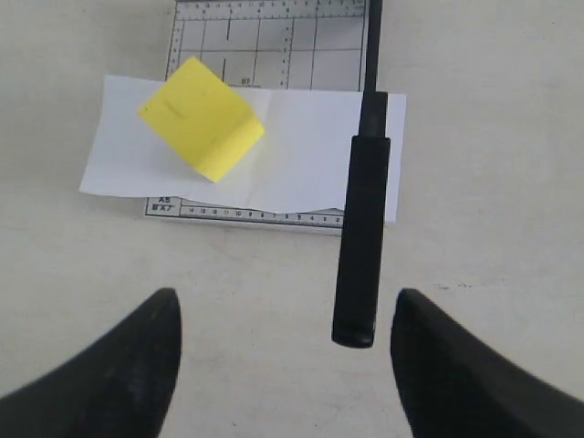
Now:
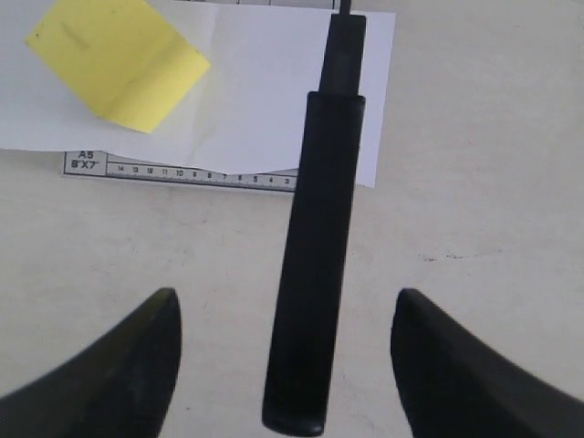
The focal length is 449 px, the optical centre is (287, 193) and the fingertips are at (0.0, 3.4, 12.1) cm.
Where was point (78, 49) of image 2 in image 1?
[177, 119]
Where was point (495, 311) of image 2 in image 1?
[503, 332]
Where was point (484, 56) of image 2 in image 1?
[479, 127]
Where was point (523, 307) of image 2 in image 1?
[527, 328]
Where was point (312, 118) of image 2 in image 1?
[355, 152]
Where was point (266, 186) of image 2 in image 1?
[308, 223]
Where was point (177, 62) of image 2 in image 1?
[245, 127]
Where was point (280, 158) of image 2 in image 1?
[320, 197]
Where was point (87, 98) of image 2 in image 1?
[181, 151]
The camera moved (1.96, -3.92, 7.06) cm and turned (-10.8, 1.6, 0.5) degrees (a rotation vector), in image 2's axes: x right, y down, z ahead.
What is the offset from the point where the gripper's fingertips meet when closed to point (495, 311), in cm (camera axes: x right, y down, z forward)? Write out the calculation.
Match in image 1: (503, 332)
Lens distortion: small
Without the rotation = (503, 332) rotated by (10.8, -1.6, -0.5) degrees = (481, 241)
Parallax in y = 241 - 311 = -70 px
Pixels from centre = 241 - 193 = 48 px
Depth = (focal length * move down - pixels from centre * move ahead) / parallax = (449 * (-3.92) - 48 * 7.06) / (-70) = (-1760.08 - 338.88) / (-70) = -2098.96 / (-70) = 30.0 cm
Right of the camera ~ 13.7 cm
Down from the camera ~ 7.8 cm
From the fingertips = (right, down, depth) - fingertips = (13.7, 7.8, 30.0) - (0.0, 3.4, 12.1) = (13.7, 4.4, 17.9) cm
Between the fingers? no
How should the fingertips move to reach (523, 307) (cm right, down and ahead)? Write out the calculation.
Match in image 1: (527, 328)
Lens distortion: small
Without the rotation = (527, 328) rotated by (10.8, -1.6, -0.5) degrees = (503, 237)
Parallax in y = 237 - 307 = -70 px
Pixels from centre = 237 - 193 = 44 px
Depth = (focal length * move down - pixels from centre * move ahead) / parallax = (449 * (-3.92) - 44 * 7.06) / (-70) = (-1760.08 - 310.64) / (-70) = -2070.72 / (-70) = 29.6 cm
Right of the camera ~ 15.3 cm
Down from the camera ~ 7.4 cm
From the fingertips = (right, down, depth) - fingertips = (15.3, 7.4, 29.6) - (0.0, 3.4, 12.1) = (15.3, 4.0, 17.5) cm
Between the fingers? no
